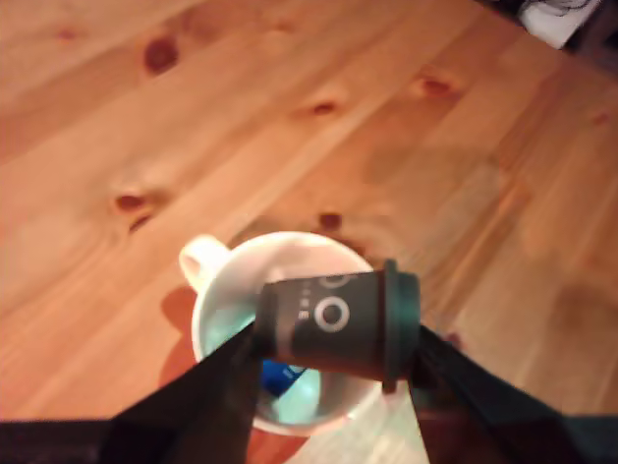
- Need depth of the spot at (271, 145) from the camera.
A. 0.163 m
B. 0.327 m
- B
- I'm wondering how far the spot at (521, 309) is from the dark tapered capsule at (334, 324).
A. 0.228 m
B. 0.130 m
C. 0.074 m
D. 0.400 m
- A
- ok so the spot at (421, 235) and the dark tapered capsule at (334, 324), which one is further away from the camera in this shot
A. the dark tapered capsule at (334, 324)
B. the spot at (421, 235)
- B
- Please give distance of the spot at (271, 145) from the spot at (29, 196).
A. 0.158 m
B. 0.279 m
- A
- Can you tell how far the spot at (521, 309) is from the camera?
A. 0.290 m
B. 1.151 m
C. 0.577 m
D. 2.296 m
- A
